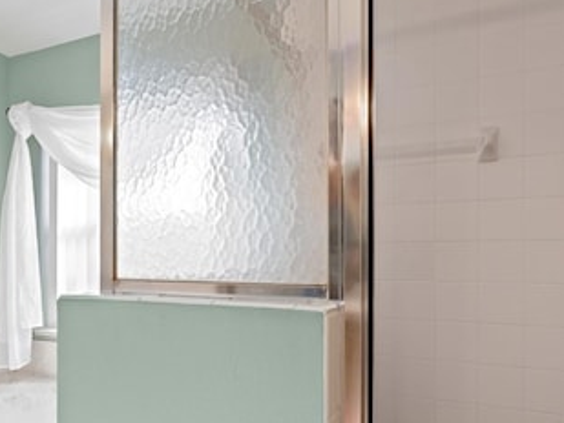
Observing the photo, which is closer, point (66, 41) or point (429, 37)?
point (429, 37)

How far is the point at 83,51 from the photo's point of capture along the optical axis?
257 centimetres

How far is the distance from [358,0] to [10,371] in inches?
106

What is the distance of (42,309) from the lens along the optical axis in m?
2.57

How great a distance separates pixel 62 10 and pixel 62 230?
1.13 meters

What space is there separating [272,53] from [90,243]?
2164mm

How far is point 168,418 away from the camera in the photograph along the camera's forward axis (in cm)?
66

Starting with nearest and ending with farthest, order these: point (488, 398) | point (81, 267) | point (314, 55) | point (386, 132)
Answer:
1. point (314, 55)
2. point (488, 398)
3. point (386, 132)
4. point (81, 267)

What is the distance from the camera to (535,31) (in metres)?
1.56

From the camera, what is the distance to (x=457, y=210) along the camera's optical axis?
162 cm

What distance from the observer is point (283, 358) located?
0.58 meters

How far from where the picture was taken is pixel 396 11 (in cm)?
183

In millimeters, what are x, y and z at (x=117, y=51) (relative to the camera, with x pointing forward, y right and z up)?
(861, -286, 274)

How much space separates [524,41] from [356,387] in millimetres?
1474

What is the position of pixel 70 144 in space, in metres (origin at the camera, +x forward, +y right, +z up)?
(2.43, -1.06, 0.32)

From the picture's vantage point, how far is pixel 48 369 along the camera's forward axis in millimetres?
2503

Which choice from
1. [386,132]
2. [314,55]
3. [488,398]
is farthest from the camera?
[386,132]

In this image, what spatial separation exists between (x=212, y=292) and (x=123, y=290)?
186 millimetres

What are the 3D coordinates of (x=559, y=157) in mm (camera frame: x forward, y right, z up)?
(1474, 926, 171)

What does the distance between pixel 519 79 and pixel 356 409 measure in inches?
55.5

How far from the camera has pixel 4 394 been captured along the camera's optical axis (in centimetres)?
223

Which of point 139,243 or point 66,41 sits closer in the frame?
point 139,243
